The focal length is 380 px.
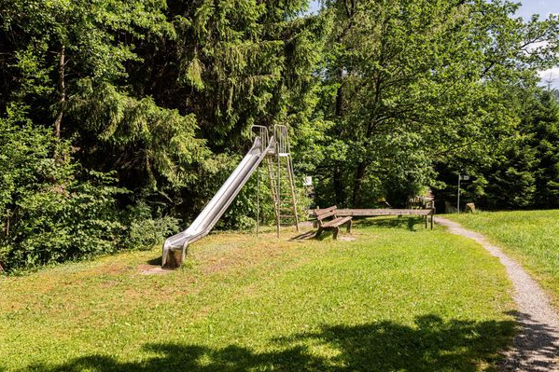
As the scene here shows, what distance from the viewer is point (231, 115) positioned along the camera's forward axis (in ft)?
43.0

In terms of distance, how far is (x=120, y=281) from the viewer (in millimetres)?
7380

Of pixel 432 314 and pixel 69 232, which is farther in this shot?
pixel 69 232

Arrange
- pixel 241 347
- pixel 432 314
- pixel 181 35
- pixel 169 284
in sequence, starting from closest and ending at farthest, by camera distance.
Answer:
pixel 241 347 → pixel 432 314 → pixel 169 284 → pixel 181 35

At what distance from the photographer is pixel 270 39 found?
15306 millimetres

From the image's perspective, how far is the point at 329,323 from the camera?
5.19 m

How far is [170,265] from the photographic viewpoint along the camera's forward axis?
8.31 m

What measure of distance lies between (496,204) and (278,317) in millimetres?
28883

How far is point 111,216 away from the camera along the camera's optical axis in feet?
34.4

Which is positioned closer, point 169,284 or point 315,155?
point 169,284

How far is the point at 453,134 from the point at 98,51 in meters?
15.2

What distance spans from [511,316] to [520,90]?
26386mm

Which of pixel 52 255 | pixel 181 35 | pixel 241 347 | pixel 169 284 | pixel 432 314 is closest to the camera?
pixel 241 347

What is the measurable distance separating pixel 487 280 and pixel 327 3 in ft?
64.0

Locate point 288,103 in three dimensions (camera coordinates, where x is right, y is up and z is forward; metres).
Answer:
(0.40, 3.52, 16.12)

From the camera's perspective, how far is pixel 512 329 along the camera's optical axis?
4.91m

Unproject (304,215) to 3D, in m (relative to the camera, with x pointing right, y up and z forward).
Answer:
(1.14, -1.35, 17.03)

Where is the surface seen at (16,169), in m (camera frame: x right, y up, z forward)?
(-5.70, 0.36, 8.16)

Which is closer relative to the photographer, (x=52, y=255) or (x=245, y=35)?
(x=52, y=255)

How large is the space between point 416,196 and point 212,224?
801 inches

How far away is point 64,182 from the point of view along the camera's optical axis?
9233mm

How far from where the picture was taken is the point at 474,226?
1588cm

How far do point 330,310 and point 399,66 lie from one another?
15.6m
